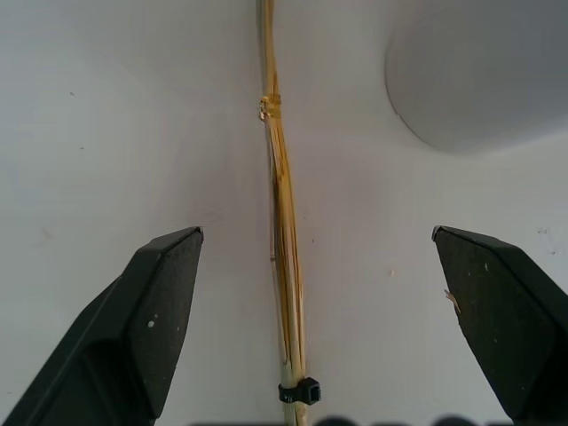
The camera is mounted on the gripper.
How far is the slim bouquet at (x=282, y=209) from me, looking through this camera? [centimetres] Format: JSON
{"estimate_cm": 13.5}
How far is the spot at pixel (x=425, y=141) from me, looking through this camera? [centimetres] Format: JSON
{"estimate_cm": 15.6}
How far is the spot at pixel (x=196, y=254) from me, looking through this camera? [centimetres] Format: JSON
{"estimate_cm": 10.0}
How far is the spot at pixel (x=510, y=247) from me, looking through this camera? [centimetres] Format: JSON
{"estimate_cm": 7.7}
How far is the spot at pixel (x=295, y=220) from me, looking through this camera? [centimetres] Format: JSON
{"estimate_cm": 14.5}
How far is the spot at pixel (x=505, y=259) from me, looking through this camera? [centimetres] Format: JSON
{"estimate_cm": 7.3}
